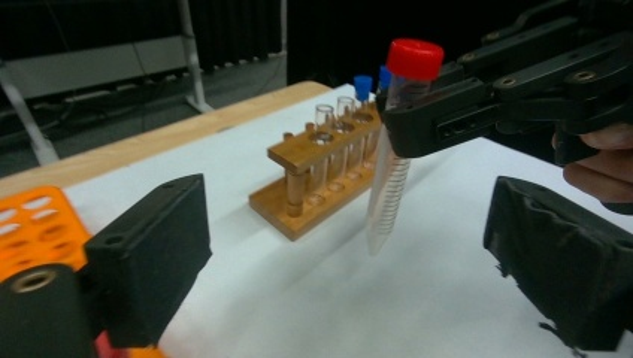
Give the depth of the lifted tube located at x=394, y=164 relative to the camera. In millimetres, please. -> Close to 154 millimetres.
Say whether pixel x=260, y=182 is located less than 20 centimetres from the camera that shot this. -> No.
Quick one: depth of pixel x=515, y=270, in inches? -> About 3.2 inches from the camera.
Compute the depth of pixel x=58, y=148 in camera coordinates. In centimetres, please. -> About 146.2 centimetres.
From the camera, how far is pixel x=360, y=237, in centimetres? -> Its depth is about 30.7 centimetres.
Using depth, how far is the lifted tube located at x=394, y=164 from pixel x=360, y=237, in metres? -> It comes to 0.165 metres.
